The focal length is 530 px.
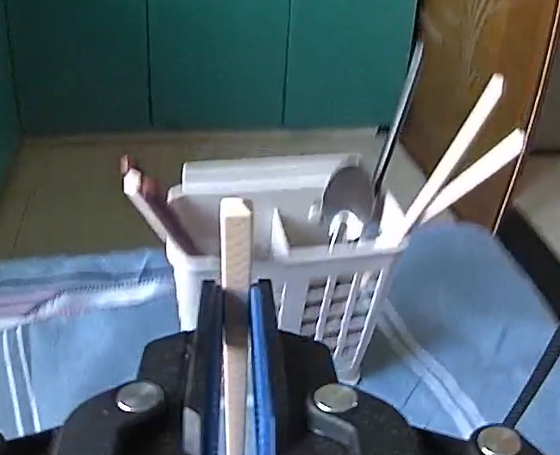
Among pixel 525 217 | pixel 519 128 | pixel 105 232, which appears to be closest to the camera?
pixel 519 128

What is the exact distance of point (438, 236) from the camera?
1.843 feet

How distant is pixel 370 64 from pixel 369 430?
1.71m

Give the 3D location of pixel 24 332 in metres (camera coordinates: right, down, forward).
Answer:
(-0.216, 0.096, 0.413)

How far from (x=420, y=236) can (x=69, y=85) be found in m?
1.29

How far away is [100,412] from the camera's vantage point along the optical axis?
7.5 cm

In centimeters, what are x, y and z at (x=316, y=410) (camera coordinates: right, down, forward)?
(0.6, 2.9, 8.0)

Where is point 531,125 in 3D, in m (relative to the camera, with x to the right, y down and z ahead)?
(0.613, -0.229, 1.166)

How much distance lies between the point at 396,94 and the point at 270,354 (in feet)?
5.85

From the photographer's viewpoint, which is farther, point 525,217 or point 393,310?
point 525,217

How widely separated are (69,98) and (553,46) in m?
1.36

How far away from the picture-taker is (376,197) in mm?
357

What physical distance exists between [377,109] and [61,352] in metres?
1.56

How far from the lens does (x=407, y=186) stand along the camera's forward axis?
1617 millimetres

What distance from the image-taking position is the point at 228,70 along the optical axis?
1.57 m

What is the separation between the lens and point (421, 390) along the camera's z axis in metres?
0.41

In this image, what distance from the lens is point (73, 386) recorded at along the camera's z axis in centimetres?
38.2

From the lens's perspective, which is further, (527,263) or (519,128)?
(527,263)

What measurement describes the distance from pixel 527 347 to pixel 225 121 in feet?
4.52

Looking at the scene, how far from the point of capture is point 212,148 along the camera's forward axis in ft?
5.41

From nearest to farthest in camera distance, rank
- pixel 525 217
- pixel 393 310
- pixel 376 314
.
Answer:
pixel 376 314, pixel 393 310, pixel 525 217

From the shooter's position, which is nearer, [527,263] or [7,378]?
[7,378]

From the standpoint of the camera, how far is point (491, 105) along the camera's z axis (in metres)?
0.26
